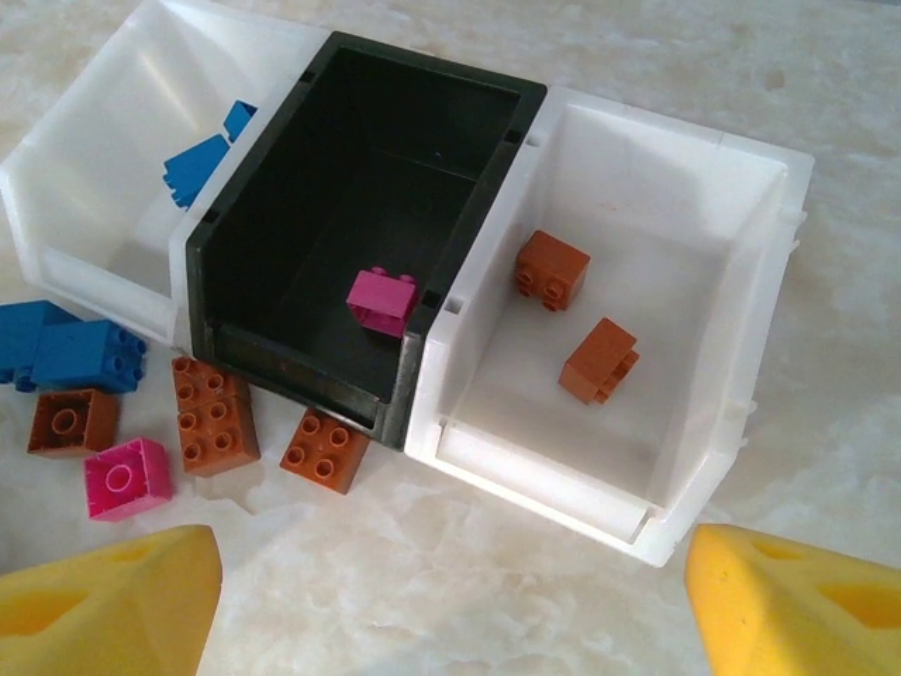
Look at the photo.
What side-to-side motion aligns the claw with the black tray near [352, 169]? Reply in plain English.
Estimate: 2.4 in to the left.
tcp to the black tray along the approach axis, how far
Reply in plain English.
It's 11.2 in.
